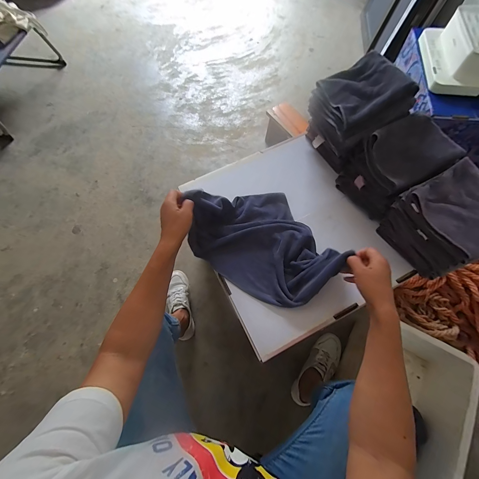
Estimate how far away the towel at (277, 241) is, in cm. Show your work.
Edges: (184, 192), (318, 293)
Real span ≈ 38.3 cm
Span in pixels = √((318 - 184)² + (293 - 192)²) = 168 px
Focal length ≈ 240 px
Depth = focal length × real span / span in pixels = 240 × 38.3 / 168 = 54.7 cm
